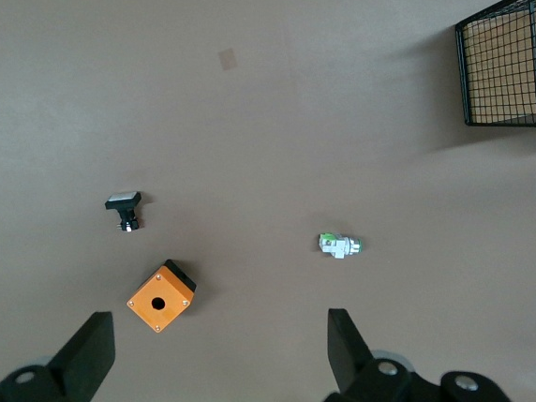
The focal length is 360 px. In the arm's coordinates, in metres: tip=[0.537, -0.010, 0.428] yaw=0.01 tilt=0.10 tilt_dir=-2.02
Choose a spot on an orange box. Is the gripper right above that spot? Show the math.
Orange box: pixel (164, 296)
Spot straight below the gripper: (250, 172)
Gap right in the image ~ -0.136 m
Gap up in the image ~ -0.185 m
Image right, in the arm's axes = (cos(yaw), sin(yaw)) = (cos(0.01), sin(0.01)) = (1.000, 0.010)
Image up, in the arm's axes = (-sin(yaw), cos(yaw)) = (-0.010, 1.000)
Move = gap right * image right + gap up * image up = -0.136 * (1.000, 0.010) + (-0.185) * (-0.010, 1.000) = (-0.134, -0.186) m
New position = tip + move = (0.537, -0.010) + (-0.134, -0.186) = (0.403, -0.196) m
Length of the move = sqrt((-0.134)**2 + (-0.186)**2) = 0.229 m
Lined up (within 0.02 m)? 0.229 >= 0.02, so no
